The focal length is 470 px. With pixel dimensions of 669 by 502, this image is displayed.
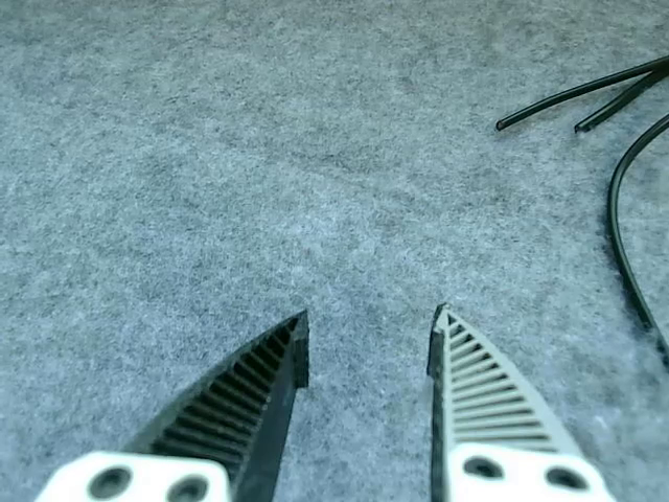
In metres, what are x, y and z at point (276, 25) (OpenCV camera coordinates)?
(-0.031, -0.121, 0.251)

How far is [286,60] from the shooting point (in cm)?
23.8

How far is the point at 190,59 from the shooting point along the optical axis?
0.248m

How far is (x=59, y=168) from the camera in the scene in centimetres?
22.5

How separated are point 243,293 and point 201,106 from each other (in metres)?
0.105

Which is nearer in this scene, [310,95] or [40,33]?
[310,95]

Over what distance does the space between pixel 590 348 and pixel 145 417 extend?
15.1 centimetres

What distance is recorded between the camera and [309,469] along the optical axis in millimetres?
149

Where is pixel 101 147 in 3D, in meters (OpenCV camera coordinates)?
(-0.112, -0.051, 0.227)

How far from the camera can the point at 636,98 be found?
197mm

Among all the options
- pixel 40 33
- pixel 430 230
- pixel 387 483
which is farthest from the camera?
pixel 40 33

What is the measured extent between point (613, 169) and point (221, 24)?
20.7 centimetres

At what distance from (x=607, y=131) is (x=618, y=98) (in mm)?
15

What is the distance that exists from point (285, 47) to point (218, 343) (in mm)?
155

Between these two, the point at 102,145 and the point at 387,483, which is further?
the point at 102,145

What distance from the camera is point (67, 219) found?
0.210 meters

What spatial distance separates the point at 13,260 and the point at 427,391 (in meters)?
0.181

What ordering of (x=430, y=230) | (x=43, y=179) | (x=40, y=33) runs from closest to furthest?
(x=430, y=230) → (x=43, y=179) → (x=40, y=33)

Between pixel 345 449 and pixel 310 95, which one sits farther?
pixel 310 95

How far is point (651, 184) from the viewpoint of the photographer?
0.583 ft

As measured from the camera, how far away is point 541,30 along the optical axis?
22.2 centimetres

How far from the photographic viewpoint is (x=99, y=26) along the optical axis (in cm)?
27.3

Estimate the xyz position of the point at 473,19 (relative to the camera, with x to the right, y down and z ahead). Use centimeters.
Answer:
(6.7, -11.5, 23.2)
